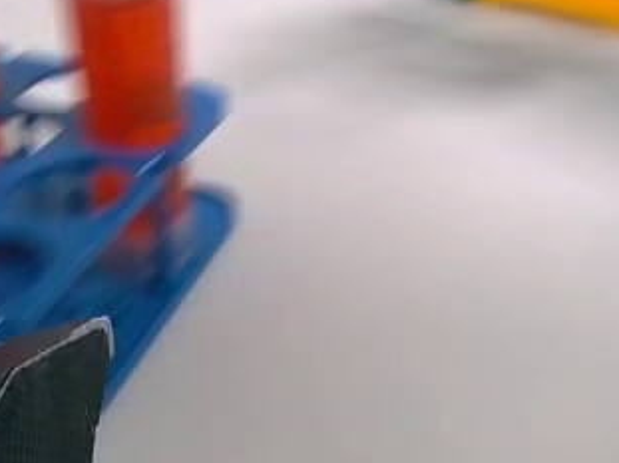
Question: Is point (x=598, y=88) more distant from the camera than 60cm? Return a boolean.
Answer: false

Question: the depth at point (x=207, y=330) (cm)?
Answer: 21.6

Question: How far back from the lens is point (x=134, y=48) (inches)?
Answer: 7.9

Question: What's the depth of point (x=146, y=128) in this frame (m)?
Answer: 0.213

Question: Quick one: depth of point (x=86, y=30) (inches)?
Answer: 7.7

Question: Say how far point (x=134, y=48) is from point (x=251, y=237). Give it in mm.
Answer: 76

